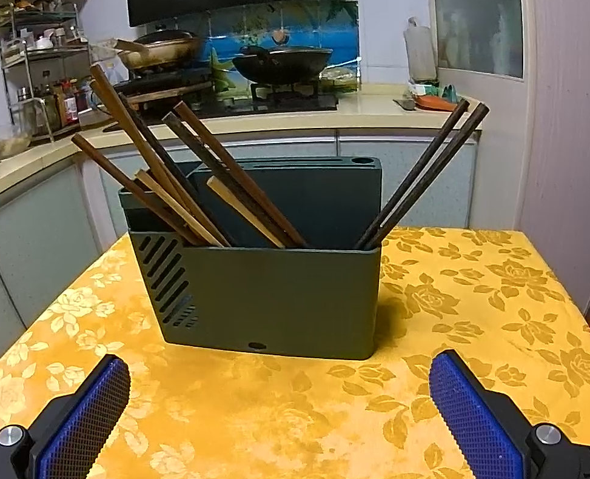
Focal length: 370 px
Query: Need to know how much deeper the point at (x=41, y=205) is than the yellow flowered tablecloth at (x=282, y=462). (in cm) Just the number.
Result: 65.3
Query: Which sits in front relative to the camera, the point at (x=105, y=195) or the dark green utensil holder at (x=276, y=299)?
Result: dark green utensil holder at (x=276, y=299)
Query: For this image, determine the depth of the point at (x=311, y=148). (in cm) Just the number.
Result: 96.6
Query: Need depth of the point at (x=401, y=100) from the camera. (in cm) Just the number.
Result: 114.8
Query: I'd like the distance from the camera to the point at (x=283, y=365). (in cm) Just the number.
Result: 32.2
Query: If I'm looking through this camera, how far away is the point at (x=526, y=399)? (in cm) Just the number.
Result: 25.3
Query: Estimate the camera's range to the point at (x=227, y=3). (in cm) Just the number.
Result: 116.2
